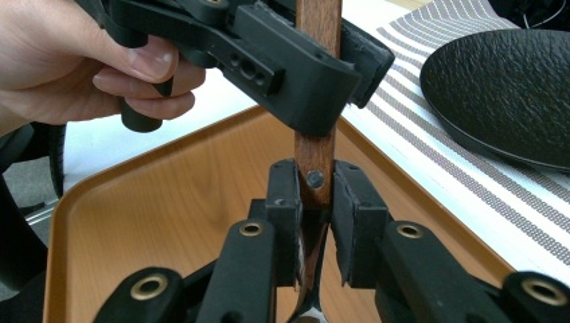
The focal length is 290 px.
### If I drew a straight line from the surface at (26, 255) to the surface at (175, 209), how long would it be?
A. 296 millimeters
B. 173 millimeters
A

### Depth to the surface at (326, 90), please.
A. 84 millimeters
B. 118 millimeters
A

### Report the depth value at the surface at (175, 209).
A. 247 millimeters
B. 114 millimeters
A

